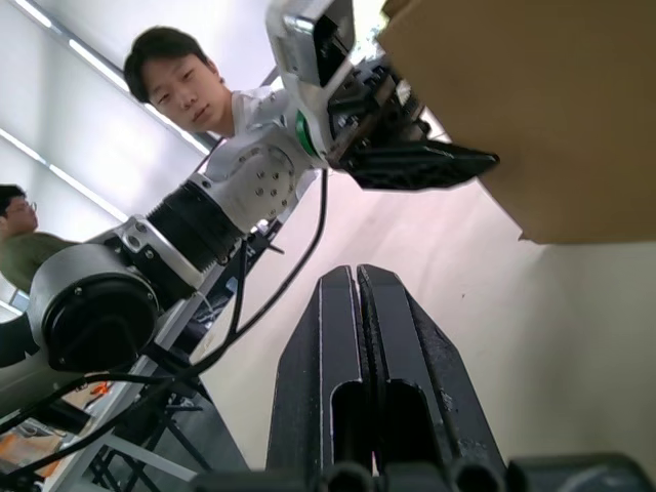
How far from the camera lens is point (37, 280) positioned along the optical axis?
237 mm

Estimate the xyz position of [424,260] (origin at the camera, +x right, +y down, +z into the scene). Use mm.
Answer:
(78, 11, 310)

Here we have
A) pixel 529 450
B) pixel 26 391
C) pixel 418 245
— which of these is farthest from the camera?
pixel 418 245

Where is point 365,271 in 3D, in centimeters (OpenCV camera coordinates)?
(0.9, 0.5, 8.6)

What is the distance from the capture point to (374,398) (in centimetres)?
6.4

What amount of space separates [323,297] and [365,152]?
0.16 metres

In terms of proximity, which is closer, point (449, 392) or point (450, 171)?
point (449, 392)

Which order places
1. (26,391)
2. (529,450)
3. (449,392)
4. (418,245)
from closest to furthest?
(449,392) → (529,450) → (26,391) → (418,245)

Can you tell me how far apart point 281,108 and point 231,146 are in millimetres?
43

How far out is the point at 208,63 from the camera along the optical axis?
2.911 ft

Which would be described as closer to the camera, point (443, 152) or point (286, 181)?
point (443, 152)

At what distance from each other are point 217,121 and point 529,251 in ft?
2.65

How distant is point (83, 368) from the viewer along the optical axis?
229mm

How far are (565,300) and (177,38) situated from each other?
0.91m

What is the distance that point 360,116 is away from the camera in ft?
0.73

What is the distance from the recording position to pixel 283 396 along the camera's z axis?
0.207ft

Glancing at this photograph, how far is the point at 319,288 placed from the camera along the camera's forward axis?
82 millimetres

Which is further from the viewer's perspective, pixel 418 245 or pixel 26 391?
pixel 418 245

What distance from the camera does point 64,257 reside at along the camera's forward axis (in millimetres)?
240

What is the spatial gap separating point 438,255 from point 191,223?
0.18 metres

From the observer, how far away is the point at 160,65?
0.85 metres

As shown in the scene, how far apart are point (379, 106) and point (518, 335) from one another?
142 millimetres

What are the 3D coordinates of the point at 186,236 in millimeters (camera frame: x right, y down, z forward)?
(-89, -7, 262)
